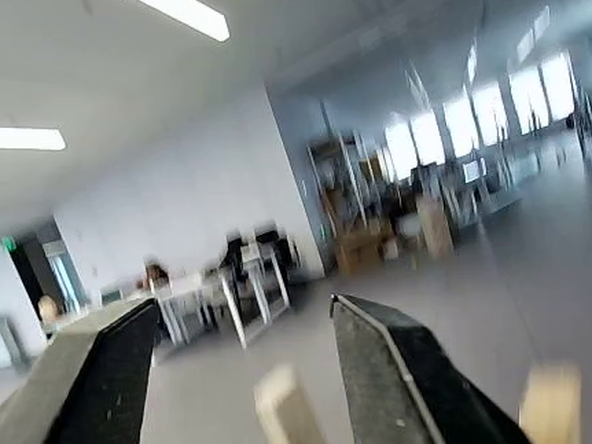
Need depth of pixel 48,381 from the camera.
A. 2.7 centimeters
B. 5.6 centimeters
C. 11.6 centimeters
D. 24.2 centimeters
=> B
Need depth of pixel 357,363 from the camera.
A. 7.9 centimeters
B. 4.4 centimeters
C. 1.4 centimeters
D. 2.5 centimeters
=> A
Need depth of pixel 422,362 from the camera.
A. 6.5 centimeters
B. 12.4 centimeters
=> A
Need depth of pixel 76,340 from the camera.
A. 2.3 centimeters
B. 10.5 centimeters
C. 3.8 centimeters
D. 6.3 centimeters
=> D
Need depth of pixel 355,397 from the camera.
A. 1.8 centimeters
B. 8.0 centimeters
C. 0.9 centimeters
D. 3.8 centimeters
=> B
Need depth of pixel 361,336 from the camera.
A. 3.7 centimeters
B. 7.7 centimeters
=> B
